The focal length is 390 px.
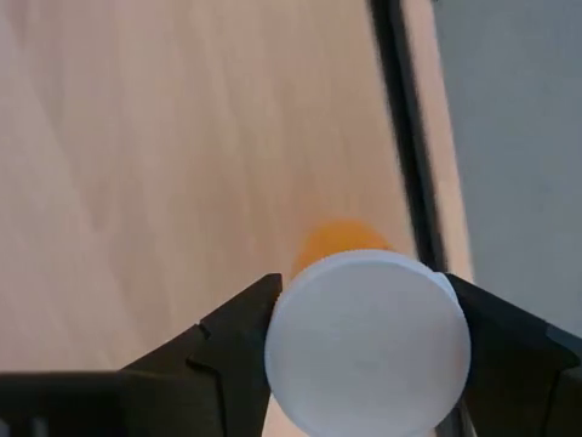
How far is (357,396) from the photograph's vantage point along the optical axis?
0.275ft

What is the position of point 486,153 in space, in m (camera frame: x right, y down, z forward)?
(0.488, -0.161, 0.938)

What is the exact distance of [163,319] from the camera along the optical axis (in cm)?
17.5

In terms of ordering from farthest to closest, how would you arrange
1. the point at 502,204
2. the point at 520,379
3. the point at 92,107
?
the point at 502,204 > the point at 92,107 > the point at 520,379

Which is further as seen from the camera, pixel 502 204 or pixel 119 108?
pixel 502 204

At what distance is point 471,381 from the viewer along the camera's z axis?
3.24 inches

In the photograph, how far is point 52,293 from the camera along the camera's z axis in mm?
169

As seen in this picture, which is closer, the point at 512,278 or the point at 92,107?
the point at 92,107

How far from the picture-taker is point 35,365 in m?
0.18

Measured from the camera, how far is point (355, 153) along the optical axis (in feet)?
0.54

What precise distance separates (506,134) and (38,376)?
107.2cm

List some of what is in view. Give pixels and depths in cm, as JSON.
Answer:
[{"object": "medicine bottle", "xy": [366, 341], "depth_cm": 8.2}]

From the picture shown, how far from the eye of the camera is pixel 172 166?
0.528ft

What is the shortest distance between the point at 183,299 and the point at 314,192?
0.238 feet

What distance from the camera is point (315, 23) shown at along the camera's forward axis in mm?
151

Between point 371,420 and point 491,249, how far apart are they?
1.05 meters

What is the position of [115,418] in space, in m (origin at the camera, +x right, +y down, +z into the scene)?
(-0.016, 0.018, 0.037)

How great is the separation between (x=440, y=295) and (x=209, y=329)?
0.05 m
